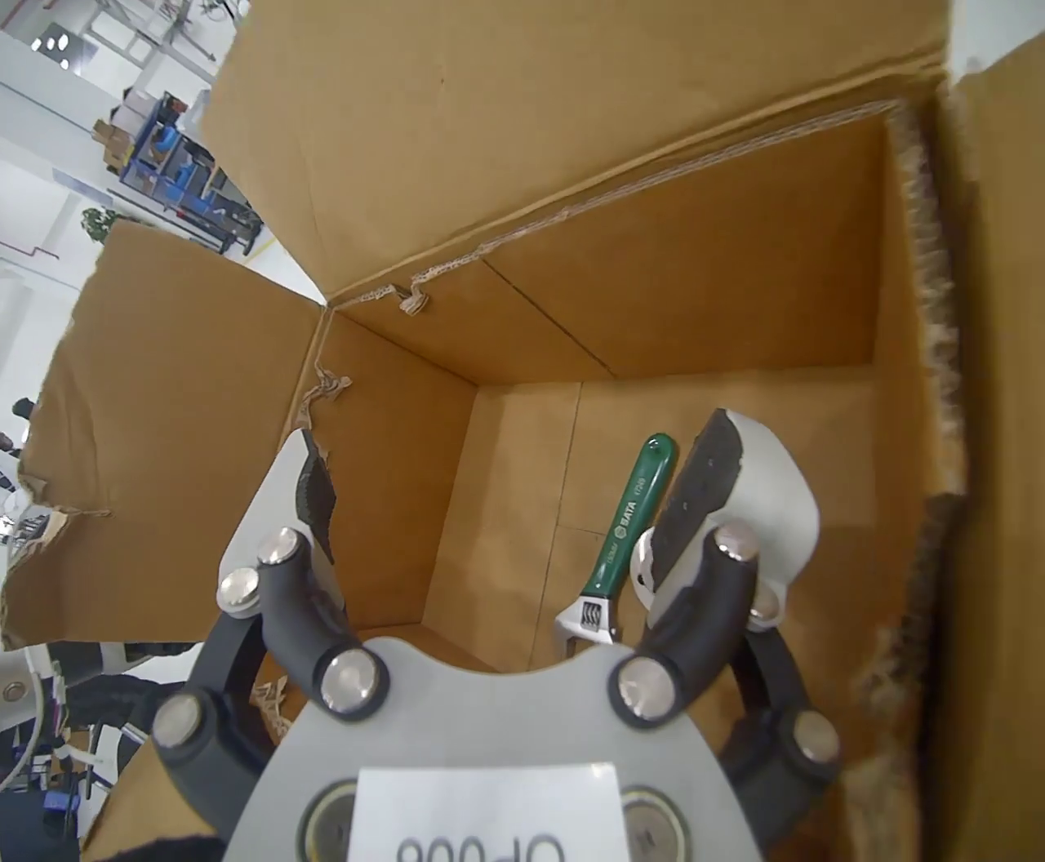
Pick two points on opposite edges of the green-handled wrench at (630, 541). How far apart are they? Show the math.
Physical size ≈ 12.9 cm
Opposite edges: (582, 638), (677, 449)
Size in pixels = √((677 − 582)² + (638 − 449)²) = 212 px
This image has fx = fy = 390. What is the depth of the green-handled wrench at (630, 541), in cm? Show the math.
Distance from the camera = focal length × physical size ÷ size in pixels = 390 × 12.9 ÷ 212 = 23.7 cm
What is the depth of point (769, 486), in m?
0.082
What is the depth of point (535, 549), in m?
0.285
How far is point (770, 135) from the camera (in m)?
0.098
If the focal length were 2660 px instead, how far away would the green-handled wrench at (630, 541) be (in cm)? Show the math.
Distance from the camera = focal length × physical size ÷ size in pixels = 2660 × 12.9 ÷ 212 = 161.9 cm
